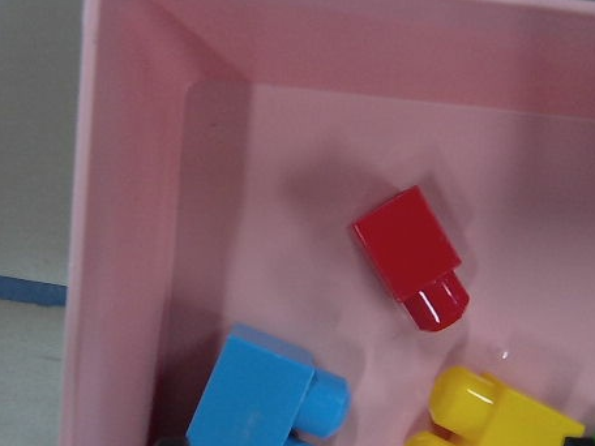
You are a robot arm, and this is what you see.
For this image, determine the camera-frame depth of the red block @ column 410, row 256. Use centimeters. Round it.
27
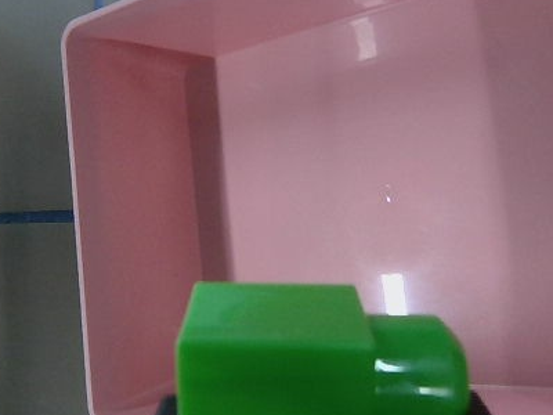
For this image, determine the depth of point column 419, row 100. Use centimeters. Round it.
37
